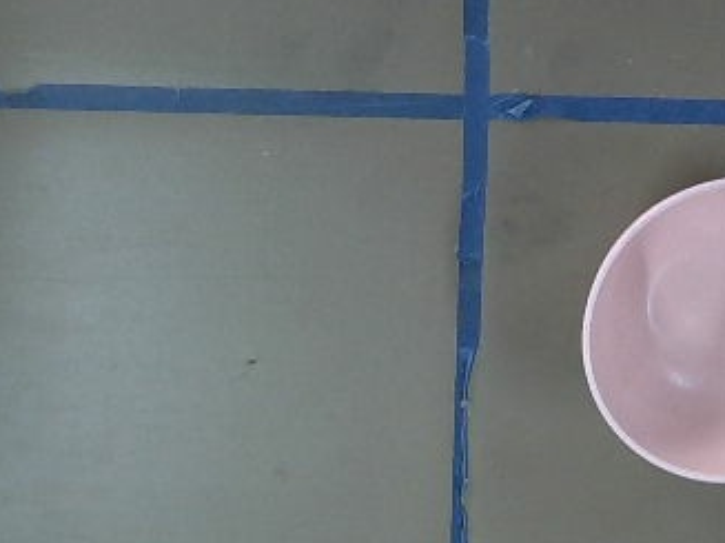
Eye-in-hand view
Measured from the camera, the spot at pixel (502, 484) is 46cm away.
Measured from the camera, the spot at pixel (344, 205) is 44cm away.
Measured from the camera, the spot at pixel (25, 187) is 45cm away.
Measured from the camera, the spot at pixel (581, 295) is 43cm away.
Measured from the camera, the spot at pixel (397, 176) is 43cm away.
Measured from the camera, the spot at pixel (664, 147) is 42cm away.
